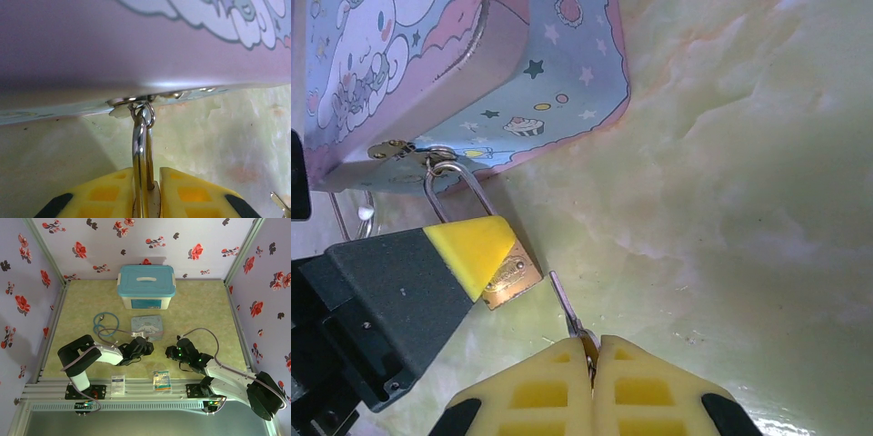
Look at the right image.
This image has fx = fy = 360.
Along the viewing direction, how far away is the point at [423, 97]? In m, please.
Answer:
0.112
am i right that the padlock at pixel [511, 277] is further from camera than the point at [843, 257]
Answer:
yes
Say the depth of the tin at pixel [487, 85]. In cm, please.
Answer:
11.0
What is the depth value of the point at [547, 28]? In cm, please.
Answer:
10.9
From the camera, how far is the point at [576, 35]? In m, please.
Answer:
0.122
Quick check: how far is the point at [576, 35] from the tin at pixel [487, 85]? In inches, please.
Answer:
1.5
